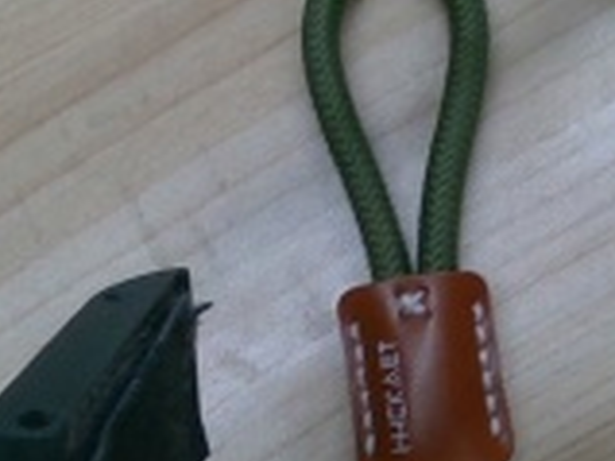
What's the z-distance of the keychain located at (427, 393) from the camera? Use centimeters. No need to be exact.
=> It's 13 centimeters away.
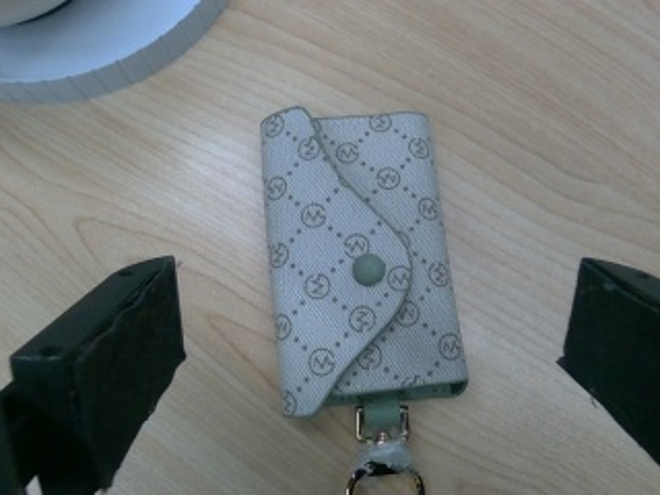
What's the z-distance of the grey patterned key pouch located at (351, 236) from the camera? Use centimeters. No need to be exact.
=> It's 15 centimeters away.
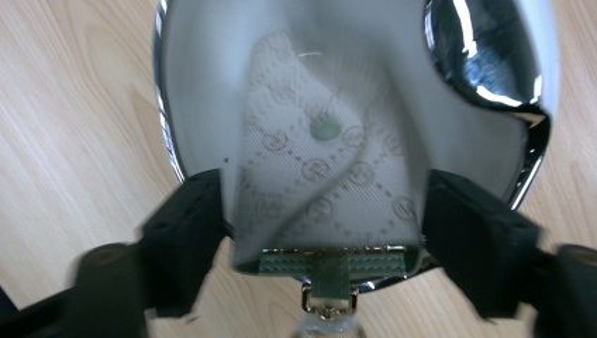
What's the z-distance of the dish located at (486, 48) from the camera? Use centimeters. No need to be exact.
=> It's 7 centimeters away.
